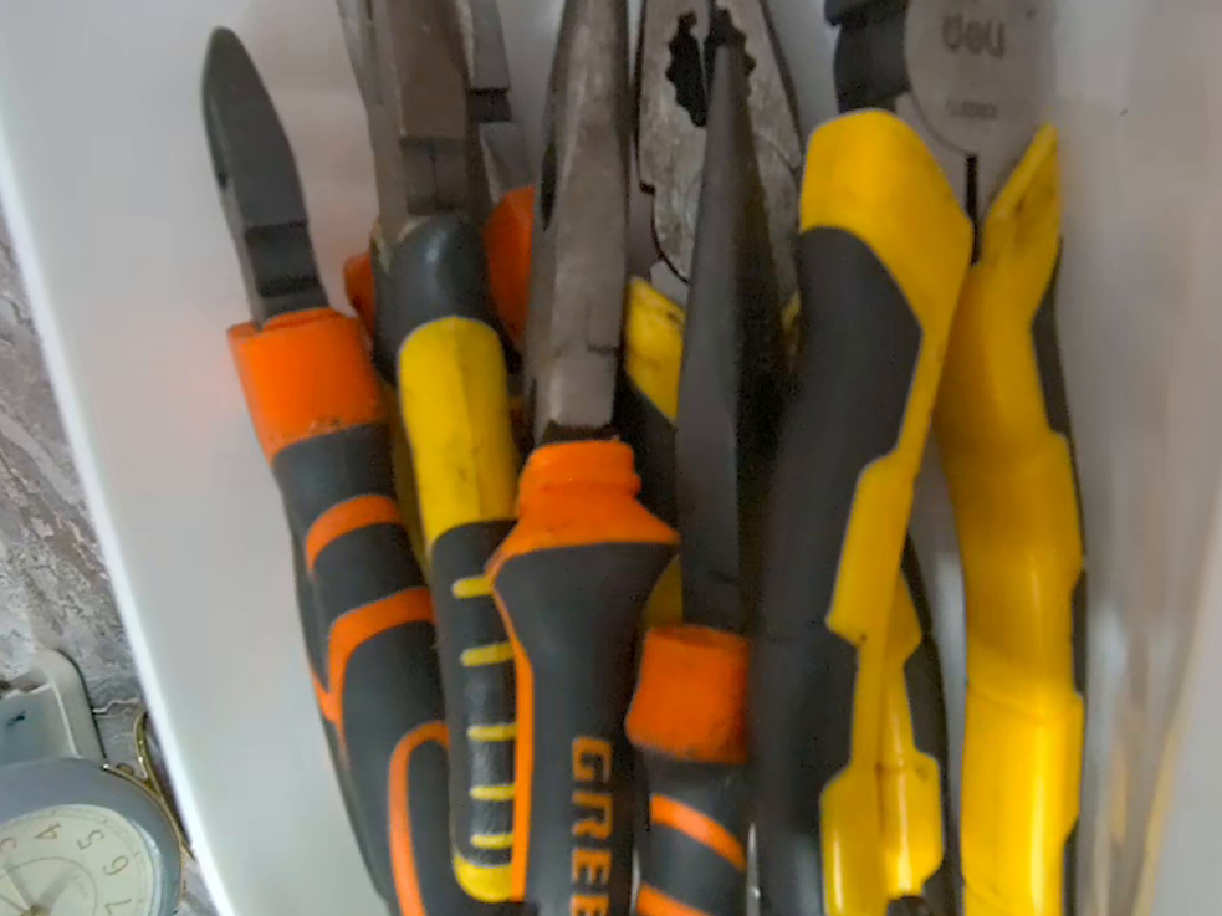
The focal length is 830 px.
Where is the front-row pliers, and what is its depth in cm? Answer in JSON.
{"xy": [313, 398], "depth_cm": 13.2}
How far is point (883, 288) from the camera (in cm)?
9.2
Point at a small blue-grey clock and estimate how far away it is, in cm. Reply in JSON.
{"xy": [15, 900], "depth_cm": 26.7}
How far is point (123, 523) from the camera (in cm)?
14.3
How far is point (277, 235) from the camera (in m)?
0.134
